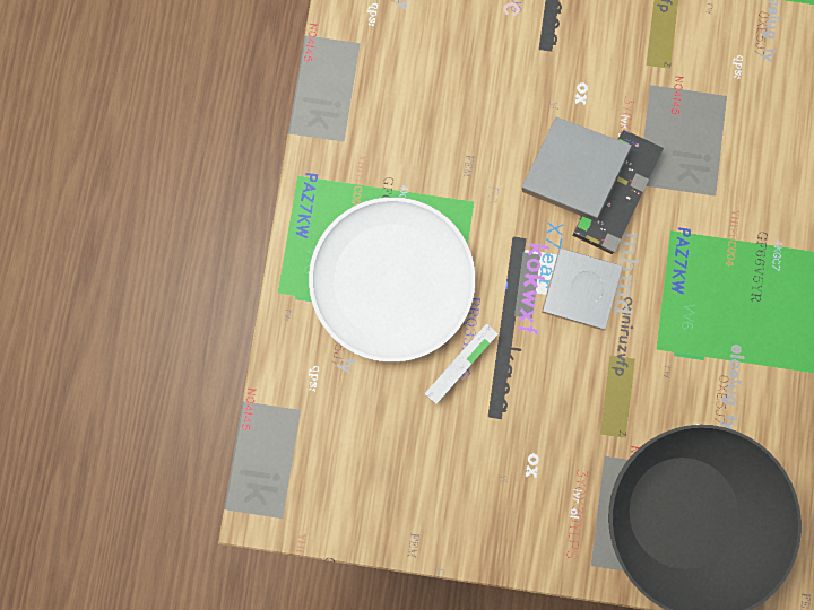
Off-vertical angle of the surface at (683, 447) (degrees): 35
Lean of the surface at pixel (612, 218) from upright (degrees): 90
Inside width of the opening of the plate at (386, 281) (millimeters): 152
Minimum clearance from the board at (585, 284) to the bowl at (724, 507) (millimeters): 114
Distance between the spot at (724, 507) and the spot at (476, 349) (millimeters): 277
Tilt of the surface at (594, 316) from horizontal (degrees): 0
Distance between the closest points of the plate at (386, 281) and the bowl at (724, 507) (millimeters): 195
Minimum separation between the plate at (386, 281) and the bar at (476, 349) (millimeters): 17
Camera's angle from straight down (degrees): 7
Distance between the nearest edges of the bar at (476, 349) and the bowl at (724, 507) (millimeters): 165
